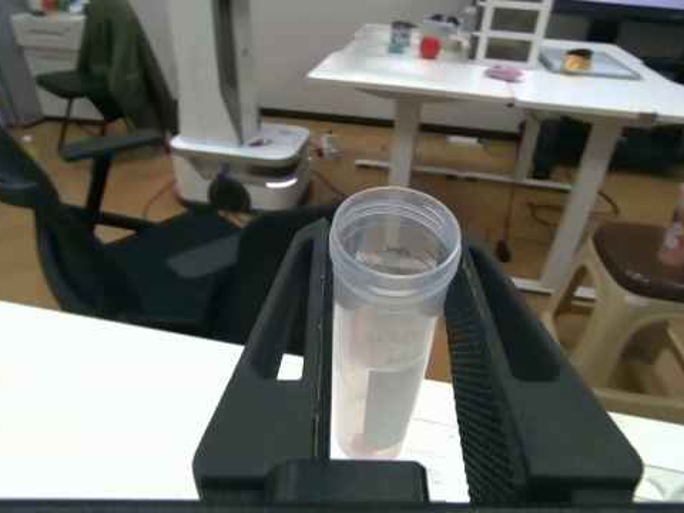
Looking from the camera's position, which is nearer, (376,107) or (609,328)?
(609,328)

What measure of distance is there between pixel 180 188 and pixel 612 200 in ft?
7.039

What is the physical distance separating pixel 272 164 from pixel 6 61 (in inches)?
76.26

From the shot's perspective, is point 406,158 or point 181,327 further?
point 406,158

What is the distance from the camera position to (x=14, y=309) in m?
0.493

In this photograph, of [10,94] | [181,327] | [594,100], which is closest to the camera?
[181,327]

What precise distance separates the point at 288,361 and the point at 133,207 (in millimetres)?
1913

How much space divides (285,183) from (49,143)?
164.3cm

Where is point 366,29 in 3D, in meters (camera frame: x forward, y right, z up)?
(2.028, 0.111, 0.996)

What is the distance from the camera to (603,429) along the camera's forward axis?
94mm

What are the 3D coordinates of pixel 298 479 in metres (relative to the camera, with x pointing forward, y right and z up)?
(0.089, -0.008, -0.043)

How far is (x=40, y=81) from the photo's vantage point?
2.297m

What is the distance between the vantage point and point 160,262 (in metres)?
1.004

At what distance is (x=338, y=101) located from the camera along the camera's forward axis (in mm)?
3126

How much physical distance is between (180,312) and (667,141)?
9.279 ft

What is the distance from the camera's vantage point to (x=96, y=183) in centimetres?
104.3

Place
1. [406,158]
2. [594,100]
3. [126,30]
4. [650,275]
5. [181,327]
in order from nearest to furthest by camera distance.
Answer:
1. [181,327]
2. [650,275]
3. [594,100]
4. [406,158]
5. [126,30]

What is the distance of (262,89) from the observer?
3.150 metres

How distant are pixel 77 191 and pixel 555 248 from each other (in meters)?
2.108

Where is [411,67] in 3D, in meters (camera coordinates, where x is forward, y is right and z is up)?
(1.491, 0.224, 0.609)

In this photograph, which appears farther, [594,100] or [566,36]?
[566,36]

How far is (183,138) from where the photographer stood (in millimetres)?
2036

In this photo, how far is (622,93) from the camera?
1345mm
